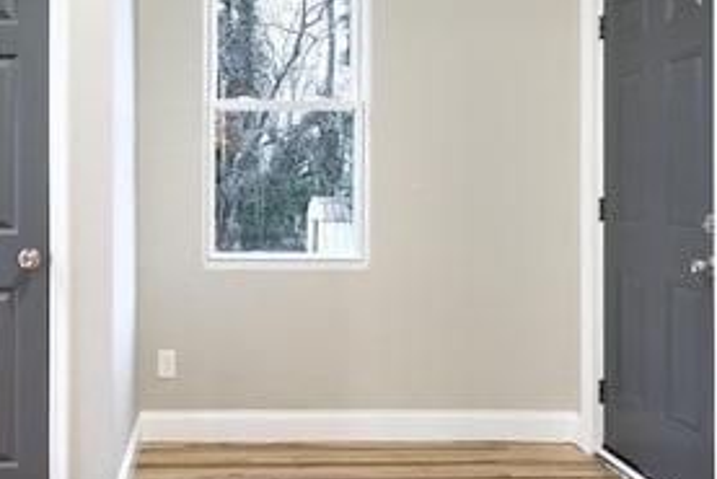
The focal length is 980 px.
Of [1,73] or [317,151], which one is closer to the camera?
[1,73]

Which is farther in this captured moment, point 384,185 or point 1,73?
point 384,185

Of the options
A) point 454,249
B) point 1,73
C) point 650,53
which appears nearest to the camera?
point 1,73

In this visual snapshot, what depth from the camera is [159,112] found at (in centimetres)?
433

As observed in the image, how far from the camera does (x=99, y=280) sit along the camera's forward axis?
3.20 metres

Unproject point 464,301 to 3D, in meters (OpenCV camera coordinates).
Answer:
(0.46, 0.28, 4.61)

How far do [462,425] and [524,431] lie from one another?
28 cm

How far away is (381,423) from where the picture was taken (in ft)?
15.0

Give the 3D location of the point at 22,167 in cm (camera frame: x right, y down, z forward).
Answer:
(-111, -24, 312)

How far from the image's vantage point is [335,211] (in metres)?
4.56

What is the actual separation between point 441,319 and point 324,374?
0.58 metres

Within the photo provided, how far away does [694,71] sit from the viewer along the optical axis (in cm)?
353

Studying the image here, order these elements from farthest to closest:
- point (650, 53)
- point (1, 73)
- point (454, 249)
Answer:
point (454, 249), point (650, 53), point (1, 73)

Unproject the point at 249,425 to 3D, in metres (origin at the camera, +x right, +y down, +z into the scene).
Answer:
(-0.50, 0.84, 4.46)

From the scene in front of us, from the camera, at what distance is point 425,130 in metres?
4.53

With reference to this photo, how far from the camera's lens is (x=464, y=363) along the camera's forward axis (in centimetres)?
463

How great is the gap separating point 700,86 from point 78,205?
2.12 meters

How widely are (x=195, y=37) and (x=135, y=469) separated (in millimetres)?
1893

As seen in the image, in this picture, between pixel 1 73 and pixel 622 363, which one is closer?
pixel 1 73

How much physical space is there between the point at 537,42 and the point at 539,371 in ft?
4.89

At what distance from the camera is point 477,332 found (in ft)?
15.2

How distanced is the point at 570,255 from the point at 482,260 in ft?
1.29

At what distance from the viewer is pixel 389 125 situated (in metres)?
4.51
